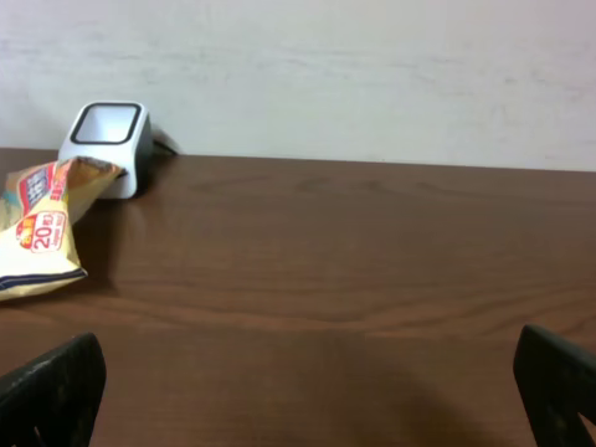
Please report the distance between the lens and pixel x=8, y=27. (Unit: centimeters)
Roughly 53.2 cm from the viewpoint.
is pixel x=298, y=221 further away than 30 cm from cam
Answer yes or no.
yes
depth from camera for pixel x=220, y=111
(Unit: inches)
22.8 in, roughly.
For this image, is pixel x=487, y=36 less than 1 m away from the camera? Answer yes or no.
yes
